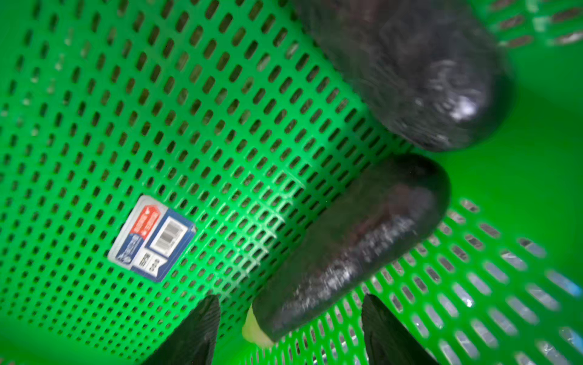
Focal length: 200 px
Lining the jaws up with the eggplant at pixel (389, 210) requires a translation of 0.050 m to the right and 0.032 m up.
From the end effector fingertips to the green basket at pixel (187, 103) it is 0.105 m.
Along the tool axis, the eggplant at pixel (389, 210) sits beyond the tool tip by 0.026 m.
